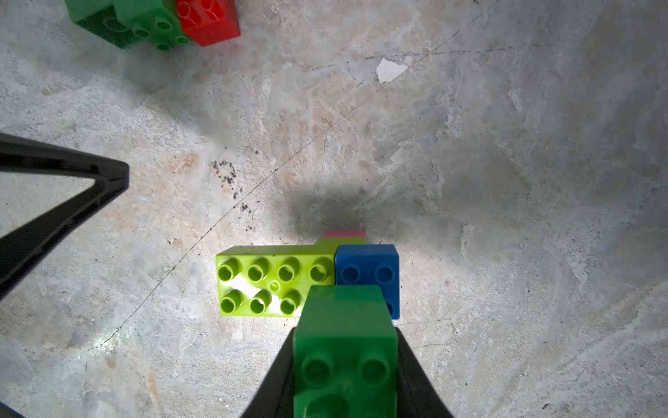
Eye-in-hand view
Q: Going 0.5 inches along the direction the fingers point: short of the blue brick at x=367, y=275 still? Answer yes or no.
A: yes
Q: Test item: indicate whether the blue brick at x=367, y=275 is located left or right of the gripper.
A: right
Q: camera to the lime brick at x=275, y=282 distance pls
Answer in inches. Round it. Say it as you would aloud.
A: five inches
